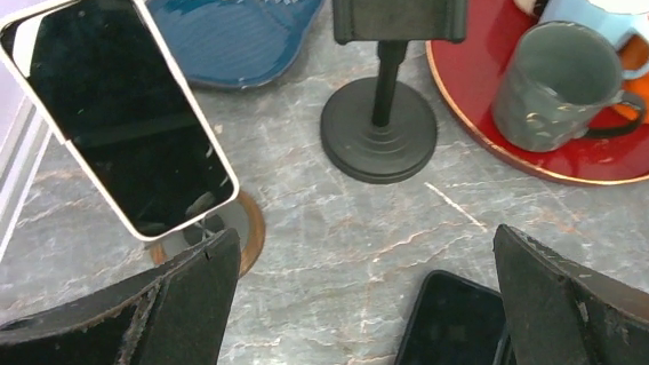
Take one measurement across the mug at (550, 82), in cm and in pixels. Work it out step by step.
Physical span ~ 8.8 cm
Edges: (517, 46), (587, 123)
Apparent span = sqrt((587 - 517)**2 + (123 - 46)**2) = 104 px
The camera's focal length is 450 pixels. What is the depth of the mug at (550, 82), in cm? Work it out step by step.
Distance = focal length * physical span / apparent span = 450 * 8.8 / 104 = 38.1 cm
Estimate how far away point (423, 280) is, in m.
0.366
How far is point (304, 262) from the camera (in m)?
0.374
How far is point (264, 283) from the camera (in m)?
0.365
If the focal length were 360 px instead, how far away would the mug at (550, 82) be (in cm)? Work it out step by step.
Distance = focal length * physical span / apparent span = 360 * 8.8 / 104 = 30.5 cm
